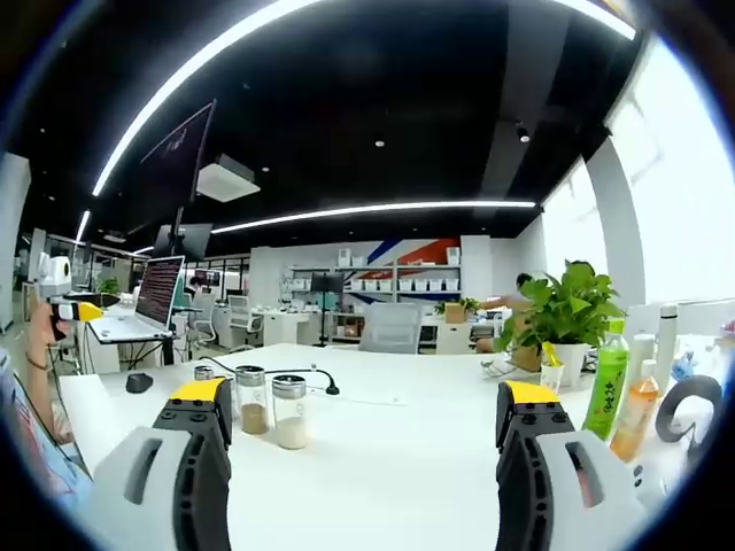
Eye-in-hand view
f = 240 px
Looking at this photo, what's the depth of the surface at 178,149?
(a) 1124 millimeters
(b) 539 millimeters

(b)

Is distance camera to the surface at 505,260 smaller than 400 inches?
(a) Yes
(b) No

(a)

